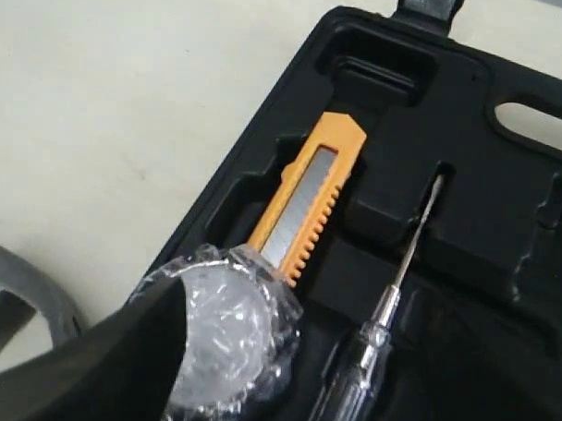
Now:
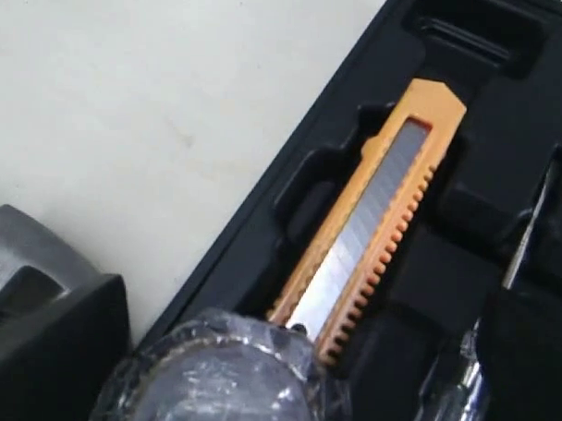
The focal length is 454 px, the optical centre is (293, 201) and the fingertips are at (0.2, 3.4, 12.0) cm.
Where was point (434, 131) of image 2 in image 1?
[340, 156]
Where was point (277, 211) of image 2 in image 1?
[209, 233]
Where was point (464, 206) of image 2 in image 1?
[363, 217]
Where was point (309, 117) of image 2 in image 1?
[235, 149]
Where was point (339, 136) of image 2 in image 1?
[261, 164]
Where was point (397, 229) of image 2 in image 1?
[309, 240]
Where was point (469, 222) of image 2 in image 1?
[370, 230]
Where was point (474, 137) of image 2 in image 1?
[372, 159]
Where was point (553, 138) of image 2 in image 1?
[437, 157]
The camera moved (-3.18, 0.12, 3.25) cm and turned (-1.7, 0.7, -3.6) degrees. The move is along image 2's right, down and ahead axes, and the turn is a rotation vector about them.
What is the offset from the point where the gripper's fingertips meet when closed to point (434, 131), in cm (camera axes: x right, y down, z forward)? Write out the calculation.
In image 1: (340, 156)
Lens distortion: small
With the camera's turn undone = (340, 156) rotated by (1.7, -0.7, 3.6) degrees = (338, 145)
Parallax in x = 338 - 434 = -96 px
Pixels from centre = 338 - 293 = 45 px
Depth = (focal length * move right - pixels from centre * move ahead) / parallax = (454 * (-3.18) - 45 * 3.25) / (-96) = (-1443.72 - 146.25) / (-96) = -1589.97 / (-96) = 16.6 cm
Right of the camera = (x - centre x) * depth / focal length = (434 - 293) * 16.6 / 454 = 5.2 cm
Down from the camera = (y - centre y) * depth / focal length = (131 - 201) * 16.6 / 454 = -2.6 cm
From the fingertips = (right, down, depth) - fingertips = (5.2, -2.6, 16.6) - (0.2, 3.4, 12.0) = (5.0, -6.0, 4.6) cm
Would closing now pinch that exact spot? no
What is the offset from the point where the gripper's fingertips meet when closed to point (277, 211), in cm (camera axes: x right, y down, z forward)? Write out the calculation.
In image 1: (209, 233)
Lens distortion: small
With the camera's turn undone = (209, 233) rotated by (1.7, -0.7, 3.6) degrees = (202, 214)
Parallax in x = 202 - 277 = -75 px
Pixels from centre = 202 - 293 = -91 px
Depth = (focal length * move right - pixels from centre * move ahead) / parallax = (454 * (-3.18) - (-91) * 3.25) / (-75) = (-1443.72 - (-295.75)) / (-75) = -1147.97 / (-75) = 15.3 cm
Right of the camera = (x - centre x) * depth / focal length = (277 - 293) * 15.3 / 454 = -0.5 cm
Down from the camera = (y - centre y) * depth / focal length = (211 - 201) * 15.3 / 454 = 0.3 cm
From the fingertips = (right, down, depth) - fingertips = (-0.5, 0.3, 15.3) - (0.2, 3.4, 12.0) = (-0.7, -3.1, 3.3) cm
Would closing now pinch that exact spot? no
